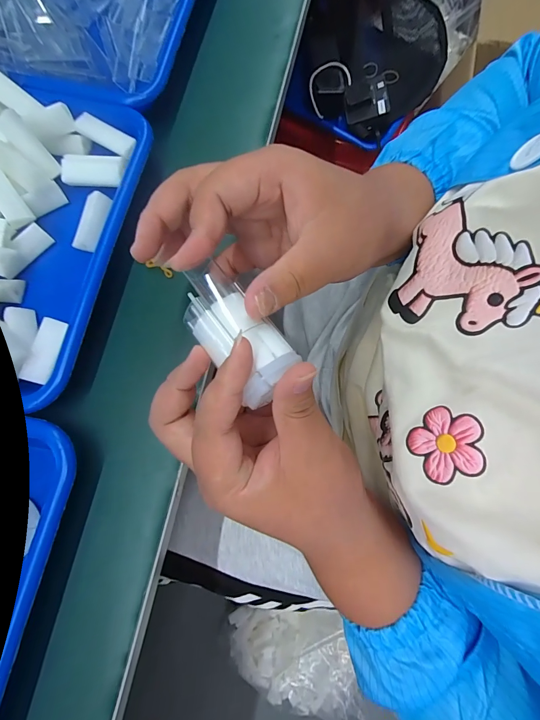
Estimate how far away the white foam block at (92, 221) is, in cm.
26.1
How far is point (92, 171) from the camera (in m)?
0.261
